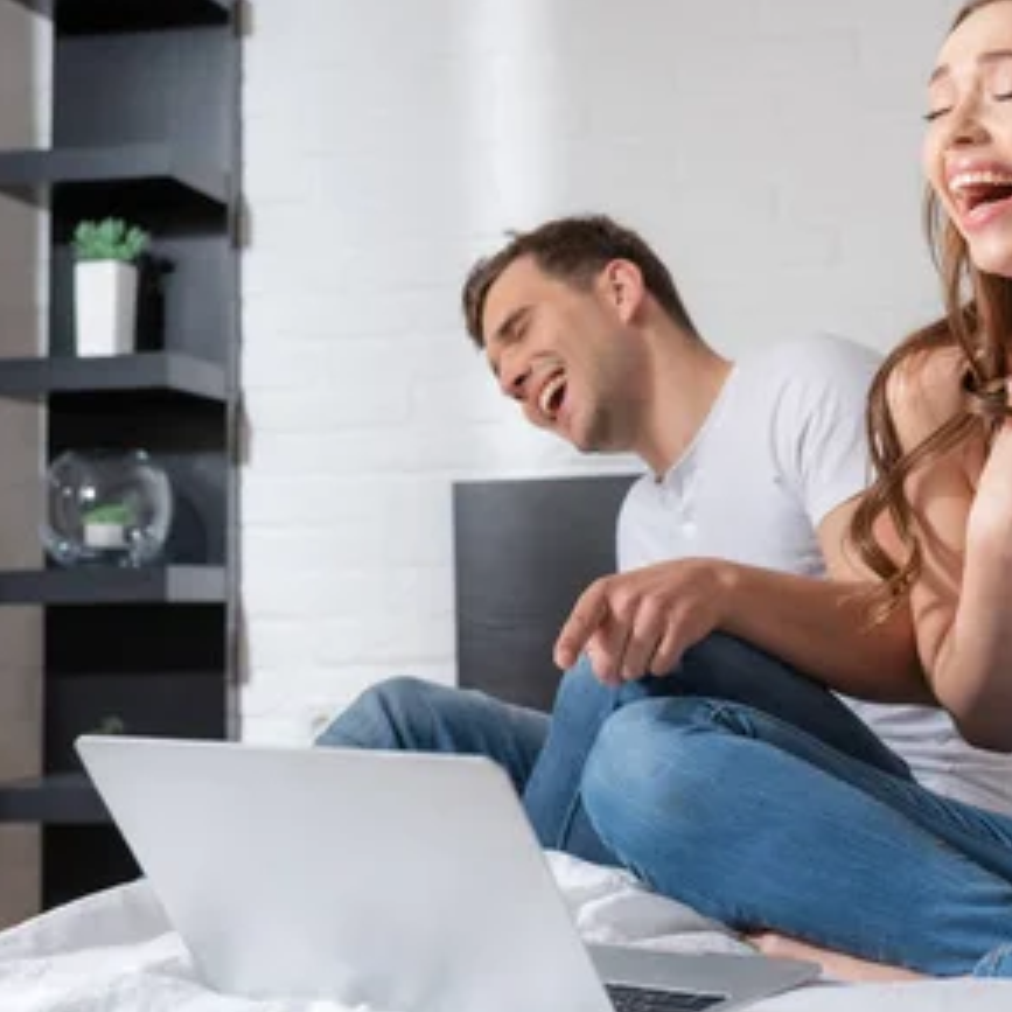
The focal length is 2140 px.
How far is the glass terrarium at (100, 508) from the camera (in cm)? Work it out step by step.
Opposite edges: (45, 508), (173, 508)
Actual span ≈ 18.6 cm
Apparent span = 173 - 45 = 128 px
Distance from the camera = focal length × actual span / apparent span = 2140 × 18.6 / 128 = 311.0 cm
